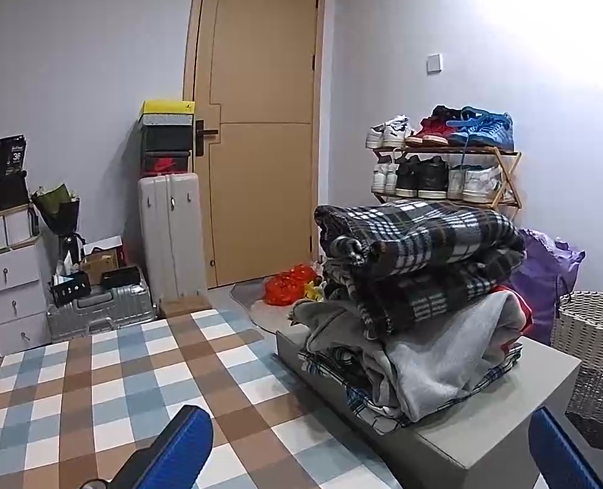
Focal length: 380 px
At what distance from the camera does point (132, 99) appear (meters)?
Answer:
1.82
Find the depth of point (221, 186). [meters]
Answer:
2.22
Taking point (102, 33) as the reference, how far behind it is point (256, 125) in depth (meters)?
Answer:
0.64
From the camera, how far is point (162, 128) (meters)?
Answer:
1.64
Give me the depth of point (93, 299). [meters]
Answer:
1.30
